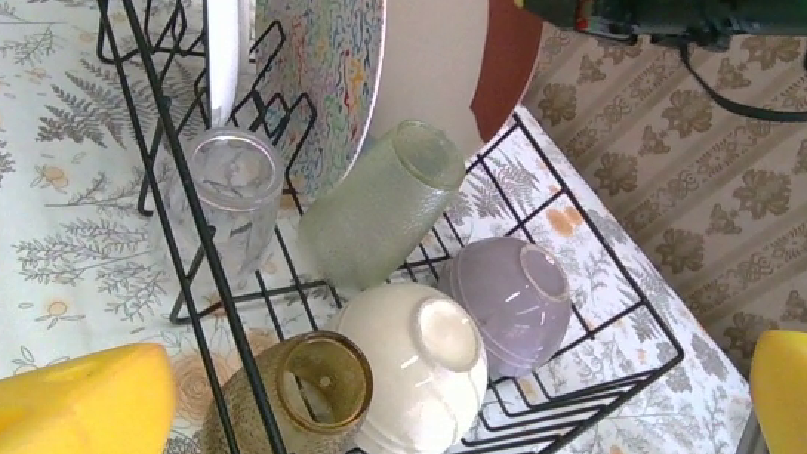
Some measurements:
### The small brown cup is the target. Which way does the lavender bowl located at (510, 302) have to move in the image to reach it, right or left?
Left.

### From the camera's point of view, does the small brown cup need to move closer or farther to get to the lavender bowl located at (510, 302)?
Farther.

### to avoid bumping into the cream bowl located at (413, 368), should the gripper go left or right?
Right.

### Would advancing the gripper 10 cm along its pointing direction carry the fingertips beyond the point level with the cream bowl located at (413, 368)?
No.

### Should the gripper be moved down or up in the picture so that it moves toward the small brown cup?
Down.

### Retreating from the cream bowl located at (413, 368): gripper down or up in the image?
Up.

